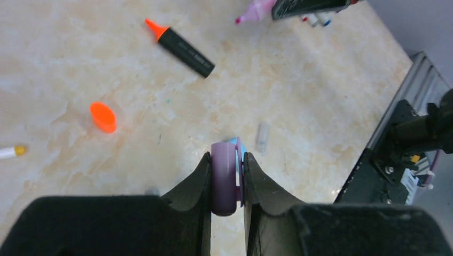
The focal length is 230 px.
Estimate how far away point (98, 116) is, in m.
0.211
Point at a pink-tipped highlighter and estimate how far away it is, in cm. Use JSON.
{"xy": [262, 10], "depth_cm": 25.0}
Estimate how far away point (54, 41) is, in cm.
23.9
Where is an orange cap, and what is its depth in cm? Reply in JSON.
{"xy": [104, 120], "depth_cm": 21.2}
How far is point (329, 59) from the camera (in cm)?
42.5
